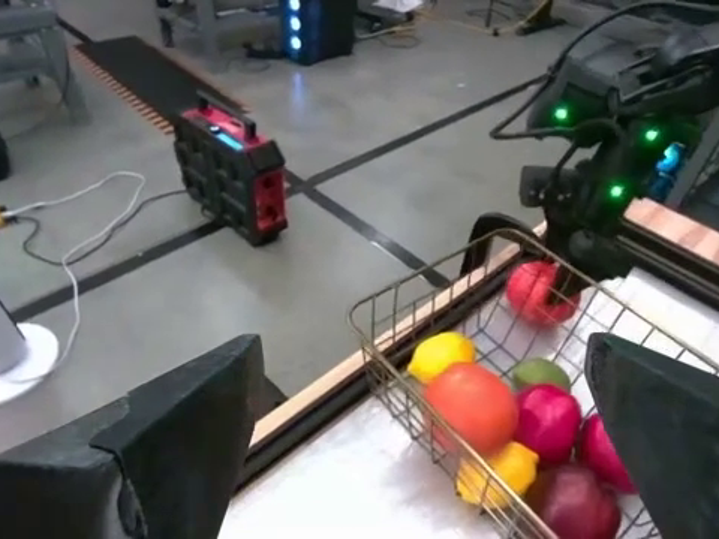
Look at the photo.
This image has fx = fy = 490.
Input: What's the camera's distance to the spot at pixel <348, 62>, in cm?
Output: 346.9 cm.
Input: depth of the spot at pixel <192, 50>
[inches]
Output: Approximately 134.8 in.
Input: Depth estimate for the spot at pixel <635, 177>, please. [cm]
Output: About 44.7 cm.
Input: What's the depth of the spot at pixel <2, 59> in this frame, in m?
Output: Depth: 2.615 m.
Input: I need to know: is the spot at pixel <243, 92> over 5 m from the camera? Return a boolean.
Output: False
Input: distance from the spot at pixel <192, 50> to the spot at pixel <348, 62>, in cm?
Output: approx 108.4 cm
